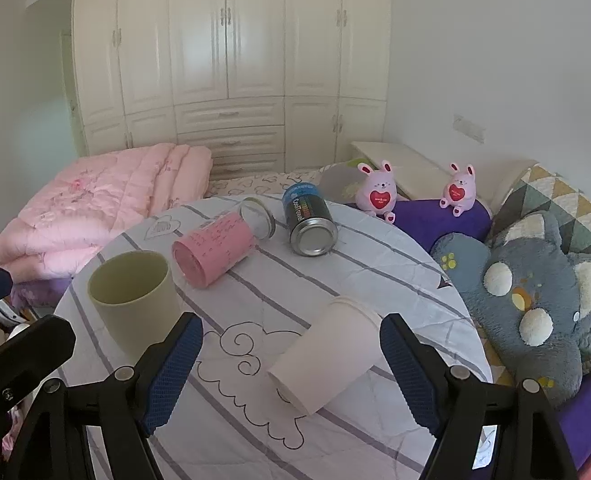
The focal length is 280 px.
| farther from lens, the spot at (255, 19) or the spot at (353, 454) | the spot at (255, 19) |
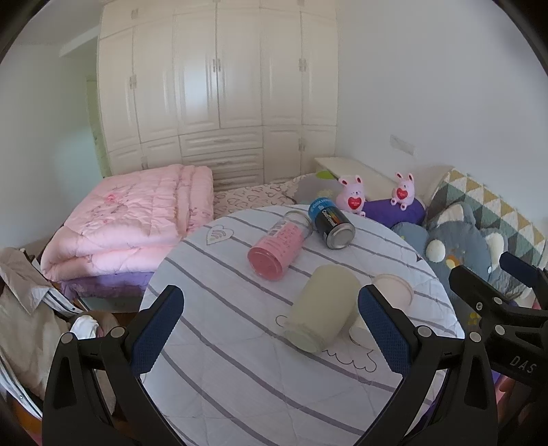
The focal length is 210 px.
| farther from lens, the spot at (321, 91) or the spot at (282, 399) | the spot at (321, 91) |
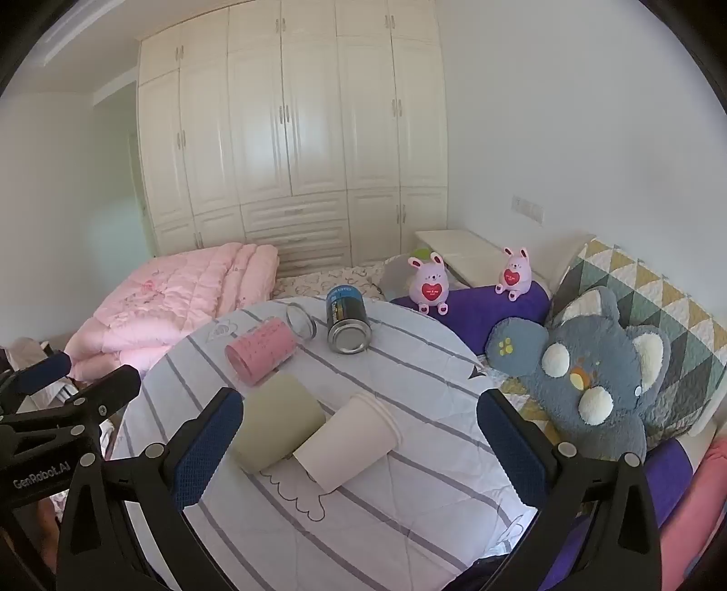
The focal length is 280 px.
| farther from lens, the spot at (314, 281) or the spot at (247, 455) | the spot at (314, 281) |
